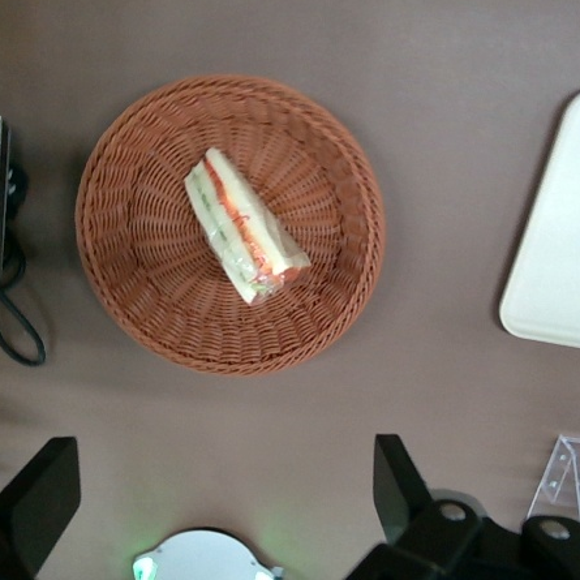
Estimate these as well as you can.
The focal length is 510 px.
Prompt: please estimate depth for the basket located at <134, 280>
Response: 52.8cm.

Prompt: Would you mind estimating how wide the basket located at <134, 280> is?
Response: 29.0cm.

